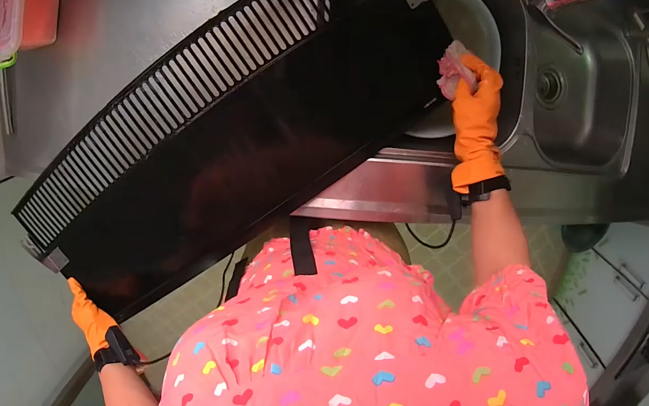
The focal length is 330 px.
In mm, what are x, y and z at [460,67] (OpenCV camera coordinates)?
(208, -197, 435)

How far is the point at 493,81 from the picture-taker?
0.403m

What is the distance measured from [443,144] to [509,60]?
0.710 ft

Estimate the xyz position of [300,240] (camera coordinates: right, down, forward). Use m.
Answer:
(-0.037, 0.059, 0.519)

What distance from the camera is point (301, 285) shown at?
347 millimetres

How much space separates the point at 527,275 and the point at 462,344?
0.139m

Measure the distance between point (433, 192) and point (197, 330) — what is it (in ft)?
1.558

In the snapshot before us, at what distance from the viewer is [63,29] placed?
1.447 ft

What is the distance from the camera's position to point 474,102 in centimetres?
42.2

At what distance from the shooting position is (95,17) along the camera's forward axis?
1.439 ft

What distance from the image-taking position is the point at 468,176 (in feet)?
1.378

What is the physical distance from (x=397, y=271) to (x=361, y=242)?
0.212 metres

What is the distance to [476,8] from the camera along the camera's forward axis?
0.487m

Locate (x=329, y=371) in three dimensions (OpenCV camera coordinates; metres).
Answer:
(0.005, 0.123, 0.217)

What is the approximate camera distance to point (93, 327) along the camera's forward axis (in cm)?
44.5

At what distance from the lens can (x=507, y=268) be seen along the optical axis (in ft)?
1.084
